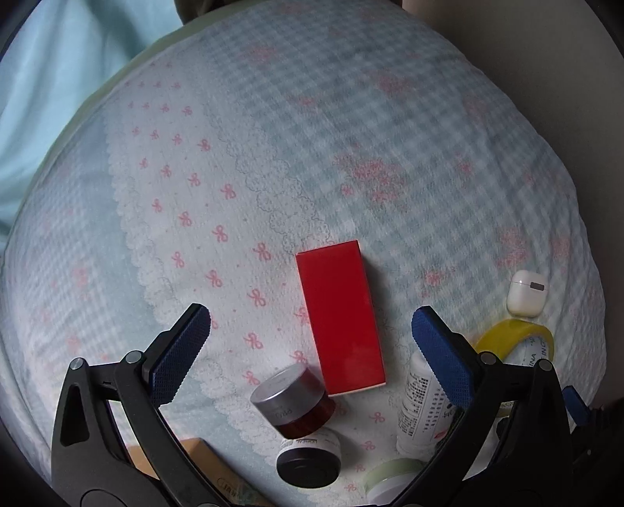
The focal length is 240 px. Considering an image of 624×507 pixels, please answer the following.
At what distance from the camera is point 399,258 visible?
19.4cm

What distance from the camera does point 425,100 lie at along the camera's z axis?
0.698 ft

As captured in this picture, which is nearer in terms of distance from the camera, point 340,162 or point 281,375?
point 281,375

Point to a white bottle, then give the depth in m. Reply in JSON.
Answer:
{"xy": [419, 410], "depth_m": 0.141}

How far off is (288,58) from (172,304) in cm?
29.9

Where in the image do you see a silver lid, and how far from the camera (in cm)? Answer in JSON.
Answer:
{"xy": [293, 400], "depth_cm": 13.8}

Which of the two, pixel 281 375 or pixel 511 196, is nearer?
pixel 281 375

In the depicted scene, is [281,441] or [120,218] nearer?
[281,441]

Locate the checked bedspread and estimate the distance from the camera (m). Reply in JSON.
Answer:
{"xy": [351, 137], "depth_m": 0.210}

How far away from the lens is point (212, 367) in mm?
188

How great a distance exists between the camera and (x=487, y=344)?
16.9 centimetres

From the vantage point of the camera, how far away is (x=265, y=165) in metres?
0.21

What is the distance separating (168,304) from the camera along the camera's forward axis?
195 mm

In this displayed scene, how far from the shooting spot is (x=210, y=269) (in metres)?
0.20

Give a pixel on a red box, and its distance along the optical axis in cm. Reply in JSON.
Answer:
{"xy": [340, 318], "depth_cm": 15.7}

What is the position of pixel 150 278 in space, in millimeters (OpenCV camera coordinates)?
(-162, 39, 199)

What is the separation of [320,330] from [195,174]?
18.3 cm

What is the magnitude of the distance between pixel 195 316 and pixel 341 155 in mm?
176

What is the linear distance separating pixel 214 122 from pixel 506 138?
34.4cm

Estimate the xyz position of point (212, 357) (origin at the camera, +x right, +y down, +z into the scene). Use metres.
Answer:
(-0.092, 0.109, 0.189)

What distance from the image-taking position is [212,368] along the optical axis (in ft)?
0.61

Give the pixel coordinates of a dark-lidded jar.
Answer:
(309, 462)
